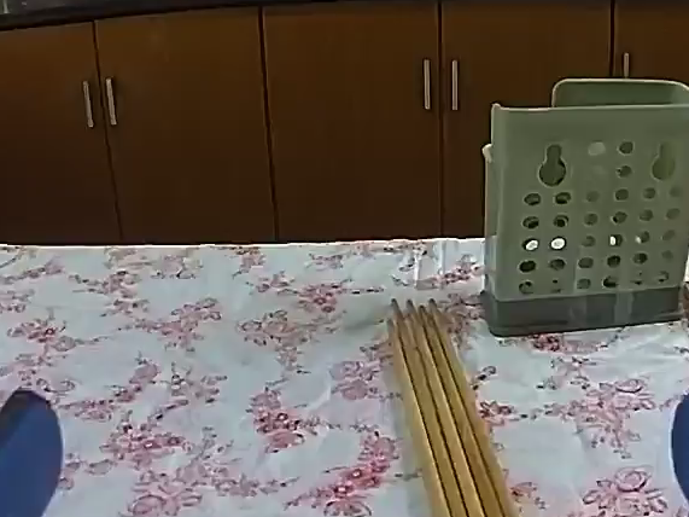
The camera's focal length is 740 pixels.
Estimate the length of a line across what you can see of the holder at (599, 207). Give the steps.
True size ≈ 15.2 cm
Edges: (598, 327), (600, 78)
Size in pixels = √((600 − 598)² + (327 − 78)²) = 249 px
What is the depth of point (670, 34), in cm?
147.4
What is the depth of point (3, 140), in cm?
157.8
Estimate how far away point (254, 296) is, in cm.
48.6
